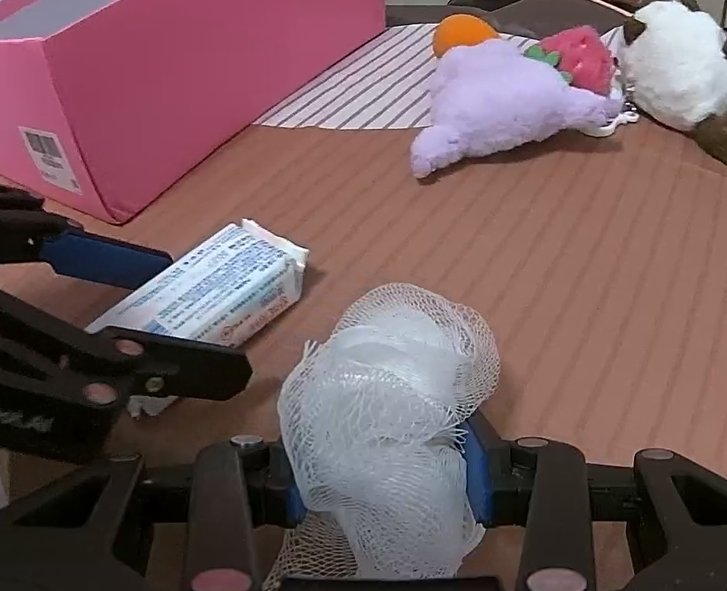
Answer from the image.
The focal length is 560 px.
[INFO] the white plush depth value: 11 inches
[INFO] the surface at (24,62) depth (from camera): 9 inches
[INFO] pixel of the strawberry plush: (578,59)
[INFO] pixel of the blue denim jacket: blue denim jacket not visible
